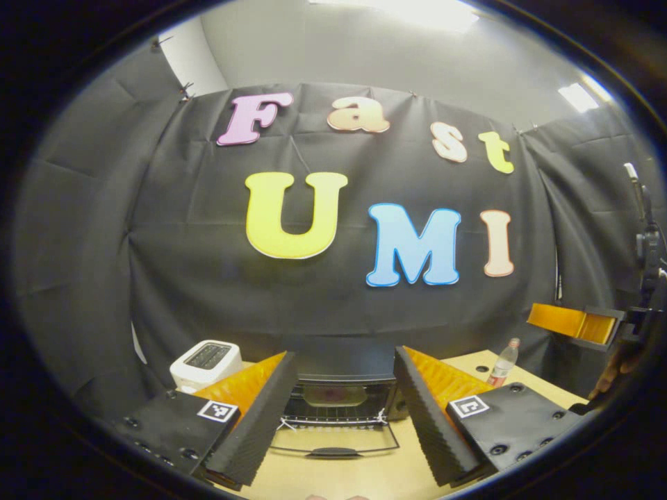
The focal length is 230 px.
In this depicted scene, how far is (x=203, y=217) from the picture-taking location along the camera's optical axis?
688mm

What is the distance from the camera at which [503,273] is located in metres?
0.76

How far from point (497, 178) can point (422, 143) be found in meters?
0.44

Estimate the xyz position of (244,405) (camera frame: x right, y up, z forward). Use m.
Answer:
(-0.042, -0.082, 0.073)

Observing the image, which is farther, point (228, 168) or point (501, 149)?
point (501, 149)

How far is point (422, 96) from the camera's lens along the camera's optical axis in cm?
80.5

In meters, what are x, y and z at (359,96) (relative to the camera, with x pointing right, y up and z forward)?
(0.113, 0.802, 0.787)

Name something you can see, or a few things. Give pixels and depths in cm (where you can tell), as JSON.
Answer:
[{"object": "electric oven", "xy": [338, 396], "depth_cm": 46.1}, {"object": "white toaster", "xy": [206, 360], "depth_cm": 43.6}, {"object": "light wooden desk", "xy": [352, 478]}, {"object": "plastic bottle", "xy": [504, 362], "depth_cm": 41.3}]

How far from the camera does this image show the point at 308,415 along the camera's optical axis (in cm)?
41.0

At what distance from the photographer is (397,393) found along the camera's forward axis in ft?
1.25

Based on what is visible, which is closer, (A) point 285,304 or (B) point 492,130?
(A) point 285,304

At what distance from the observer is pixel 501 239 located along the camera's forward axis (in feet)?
2.53

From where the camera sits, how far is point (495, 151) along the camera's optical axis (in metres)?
0.81

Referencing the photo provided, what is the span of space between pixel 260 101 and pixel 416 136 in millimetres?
716

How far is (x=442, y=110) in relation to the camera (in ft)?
2.65

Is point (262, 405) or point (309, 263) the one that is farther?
point (309, 263)

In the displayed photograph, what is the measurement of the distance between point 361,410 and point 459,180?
996mm

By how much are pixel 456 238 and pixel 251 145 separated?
892 mm
